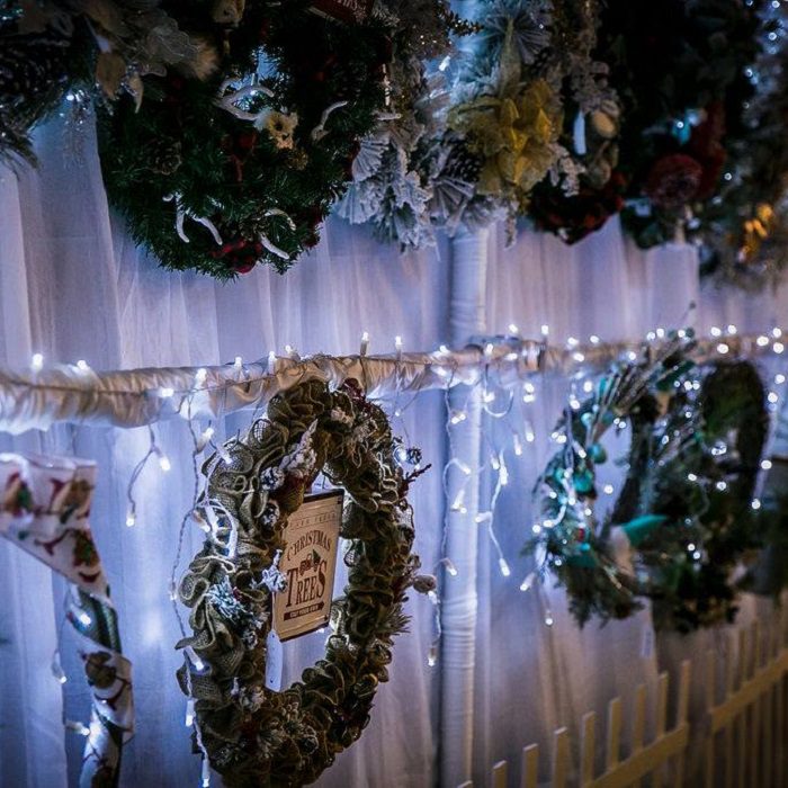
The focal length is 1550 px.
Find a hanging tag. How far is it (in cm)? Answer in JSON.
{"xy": [309, 565], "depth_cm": 233.3}
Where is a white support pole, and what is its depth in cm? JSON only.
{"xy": [462, 518], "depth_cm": 274.7}
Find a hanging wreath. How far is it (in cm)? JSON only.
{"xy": [253, 574], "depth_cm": 216.7}
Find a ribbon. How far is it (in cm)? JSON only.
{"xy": [642, 527], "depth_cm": 301.8}
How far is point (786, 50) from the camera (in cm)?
339.3
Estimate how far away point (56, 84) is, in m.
1.997
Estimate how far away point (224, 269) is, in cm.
223.6
